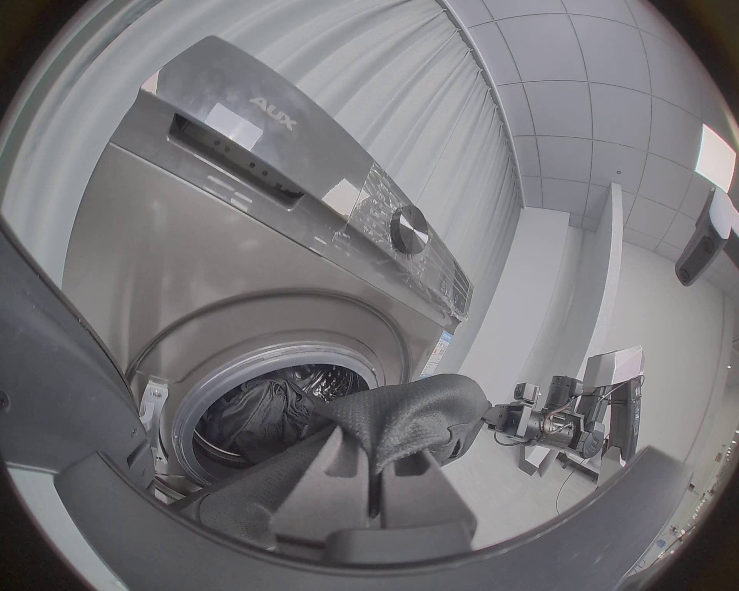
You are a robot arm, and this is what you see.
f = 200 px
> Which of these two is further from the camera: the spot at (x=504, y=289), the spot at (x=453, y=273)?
spot at (x=504, y=289)
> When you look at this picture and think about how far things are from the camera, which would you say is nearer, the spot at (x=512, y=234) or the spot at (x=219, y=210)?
spot at (x=219, y=210)
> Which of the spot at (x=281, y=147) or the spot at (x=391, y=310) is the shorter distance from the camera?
spot at (x=281, y=147)
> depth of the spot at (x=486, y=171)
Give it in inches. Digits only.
54.4
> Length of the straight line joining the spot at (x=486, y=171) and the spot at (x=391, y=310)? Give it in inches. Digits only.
72.4
